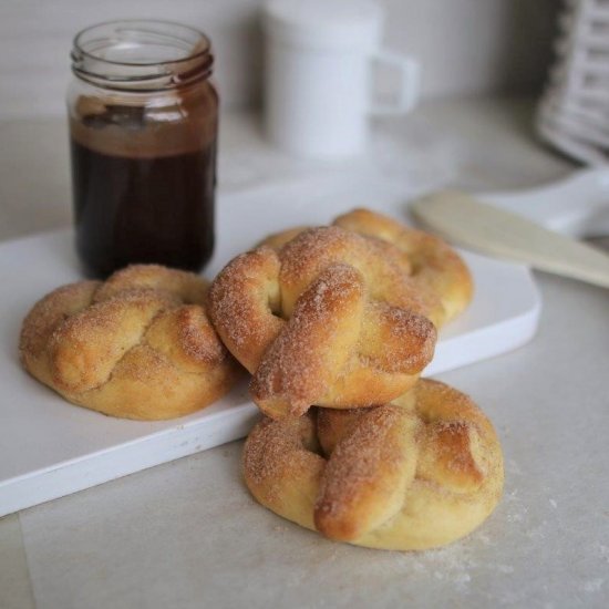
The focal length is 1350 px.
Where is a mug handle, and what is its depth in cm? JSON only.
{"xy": [404, 84], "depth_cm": 88.4}
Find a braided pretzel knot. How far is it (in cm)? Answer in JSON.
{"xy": [381, 471], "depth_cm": 56.5}
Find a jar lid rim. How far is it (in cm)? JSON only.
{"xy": [144, 22], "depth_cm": 70.5}
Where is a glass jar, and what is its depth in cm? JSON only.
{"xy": [143, 146], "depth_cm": 66.3}
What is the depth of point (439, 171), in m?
0.907
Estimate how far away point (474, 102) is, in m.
1.016
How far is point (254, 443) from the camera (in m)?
0.603
